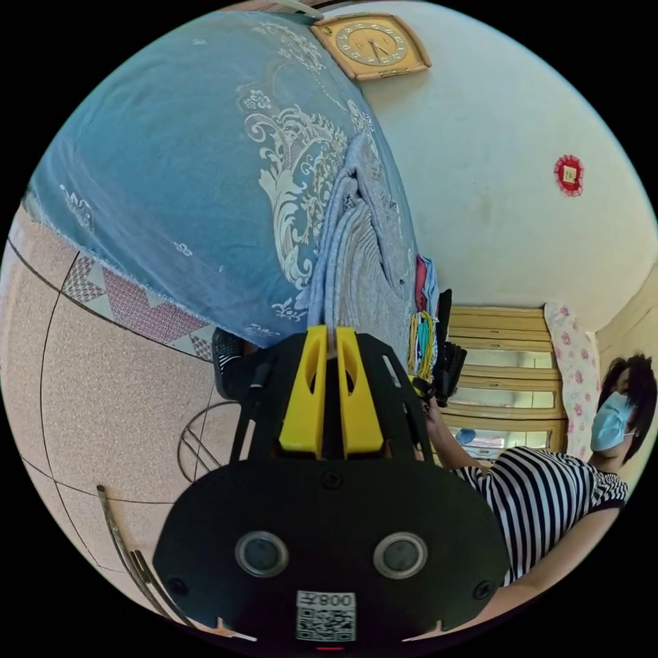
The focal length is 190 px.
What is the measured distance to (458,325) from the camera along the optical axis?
1.51 metres

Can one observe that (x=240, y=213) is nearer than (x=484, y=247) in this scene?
Yes

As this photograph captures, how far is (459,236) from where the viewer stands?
0.93 metres

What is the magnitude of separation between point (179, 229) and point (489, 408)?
1.89 metres

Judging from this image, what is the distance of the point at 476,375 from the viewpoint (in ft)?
4.30

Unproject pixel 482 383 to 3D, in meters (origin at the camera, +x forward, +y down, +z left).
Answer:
(1.263, 0.411, -1.256)

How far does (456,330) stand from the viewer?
1.50 m

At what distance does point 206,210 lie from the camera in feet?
0.36

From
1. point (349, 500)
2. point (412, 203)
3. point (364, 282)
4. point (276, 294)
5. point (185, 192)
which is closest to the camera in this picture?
point (349, 500)

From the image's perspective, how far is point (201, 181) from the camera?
0.318 ft

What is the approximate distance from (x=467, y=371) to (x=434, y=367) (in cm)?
93.4

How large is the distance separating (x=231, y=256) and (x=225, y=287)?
52 mm

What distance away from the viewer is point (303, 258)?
201 mm

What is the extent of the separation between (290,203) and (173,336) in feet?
1.67

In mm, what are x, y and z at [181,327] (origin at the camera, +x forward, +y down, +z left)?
(464, -17, 435)

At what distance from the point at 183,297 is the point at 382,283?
389 mm

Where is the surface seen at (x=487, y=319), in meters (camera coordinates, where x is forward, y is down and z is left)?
(1.380, -0.125, -1.412)

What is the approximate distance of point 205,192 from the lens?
0.10 meters

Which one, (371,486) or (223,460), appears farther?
(223,460)

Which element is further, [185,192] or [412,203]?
[412,203]

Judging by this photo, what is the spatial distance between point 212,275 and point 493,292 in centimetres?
188.8

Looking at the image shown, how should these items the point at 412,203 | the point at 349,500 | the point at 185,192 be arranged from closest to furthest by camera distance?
the point at 349,500, the point at 185,192, the point at 412,203

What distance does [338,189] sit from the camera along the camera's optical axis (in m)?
0.24
